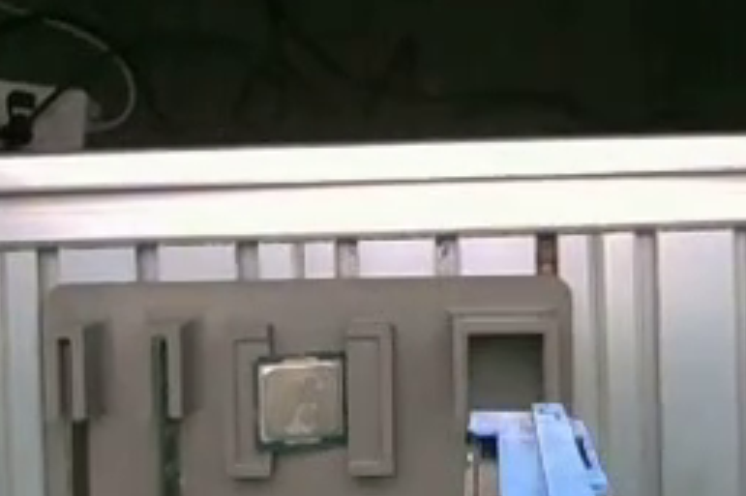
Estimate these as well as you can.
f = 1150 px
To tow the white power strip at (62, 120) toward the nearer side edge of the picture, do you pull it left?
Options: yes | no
yes
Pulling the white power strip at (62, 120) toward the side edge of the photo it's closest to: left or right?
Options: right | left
left
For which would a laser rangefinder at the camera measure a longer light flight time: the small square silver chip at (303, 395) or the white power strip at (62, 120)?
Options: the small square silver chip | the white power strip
the white power strip
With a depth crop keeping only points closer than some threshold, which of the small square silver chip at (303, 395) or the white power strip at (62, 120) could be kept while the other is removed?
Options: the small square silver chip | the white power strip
the small square silver chip
